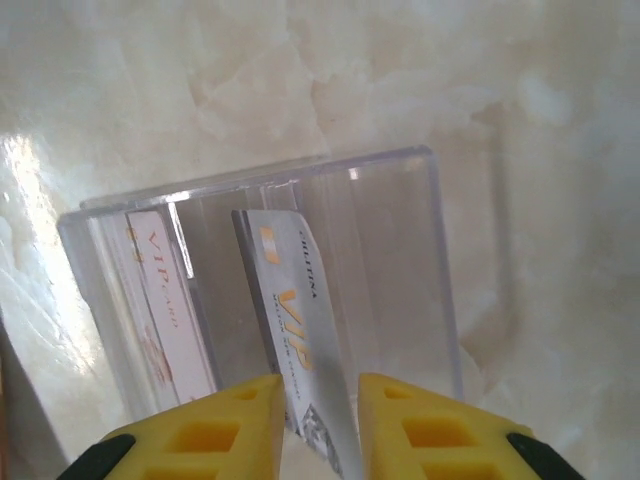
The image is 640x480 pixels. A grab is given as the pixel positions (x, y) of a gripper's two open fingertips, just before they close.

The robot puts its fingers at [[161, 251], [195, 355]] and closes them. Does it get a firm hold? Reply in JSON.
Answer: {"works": false, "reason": "too_narrow"}

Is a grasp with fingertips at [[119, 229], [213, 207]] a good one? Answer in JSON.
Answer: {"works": true}

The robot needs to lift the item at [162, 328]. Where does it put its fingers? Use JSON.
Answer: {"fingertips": [[121, 311], [235, 298]]}

